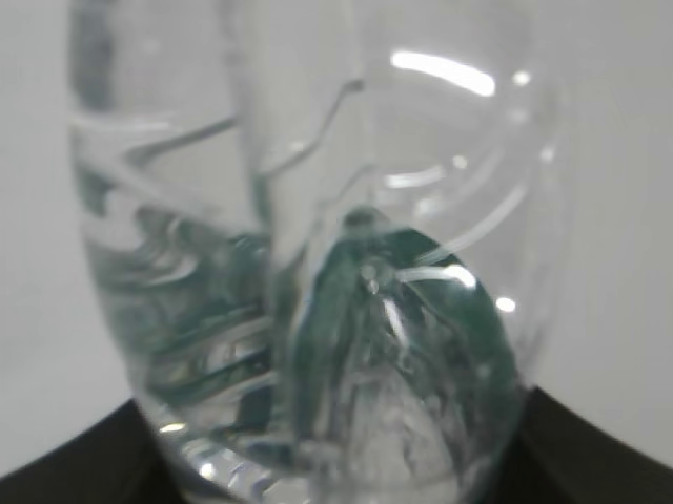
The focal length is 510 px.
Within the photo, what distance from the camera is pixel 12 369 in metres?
0.263

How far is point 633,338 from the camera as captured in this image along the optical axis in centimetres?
27.1

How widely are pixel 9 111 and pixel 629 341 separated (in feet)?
1.125

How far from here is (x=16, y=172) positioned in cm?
27.1

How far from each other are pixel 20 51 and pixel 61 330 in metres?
0.155

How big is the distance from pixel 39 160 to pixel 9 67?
4.9cm

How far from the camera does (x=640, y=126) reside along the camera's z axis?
28.8 cm

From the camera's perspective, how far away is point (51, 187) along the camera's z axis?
0.964ft

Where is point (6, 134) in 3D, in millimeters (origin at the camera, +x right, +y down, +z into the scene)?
(-170, -50, 266)

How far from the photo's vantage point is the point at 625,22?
303mm

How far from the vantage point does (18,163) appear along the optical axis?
273mm

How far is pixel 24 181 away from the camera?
277 mm

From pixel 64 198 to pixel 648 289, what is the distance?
1.073 ft

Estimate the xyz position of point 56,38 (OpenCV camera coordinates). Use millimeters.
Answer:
(-166, -114, 306)

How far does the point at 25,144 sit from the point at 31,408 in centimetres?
14.1

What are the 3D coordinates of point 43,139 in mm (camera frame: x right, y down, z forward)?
(-165, -52, 291)

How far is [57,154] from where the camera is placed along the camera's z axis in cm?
30.2

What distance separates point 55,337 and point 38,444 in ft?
0.185
